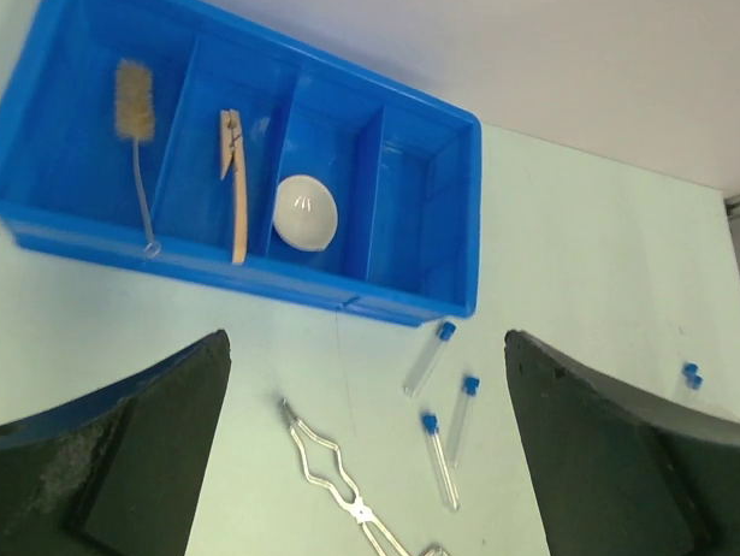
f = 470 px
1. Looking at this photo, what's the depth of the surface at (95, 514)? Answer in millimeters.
The depth is 77 mm.
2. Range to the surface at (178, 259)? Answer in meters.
I'd estimate 0.315 m.
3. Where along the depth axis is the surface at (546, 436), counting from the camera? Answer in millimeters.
112 mm.
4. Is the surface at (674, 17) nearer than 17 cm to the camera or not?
Nope
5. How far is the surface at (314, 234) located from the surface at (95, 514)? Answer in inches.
My estimate is 13.9 in.
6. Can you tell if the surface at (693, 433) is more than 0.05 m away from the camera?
Yep
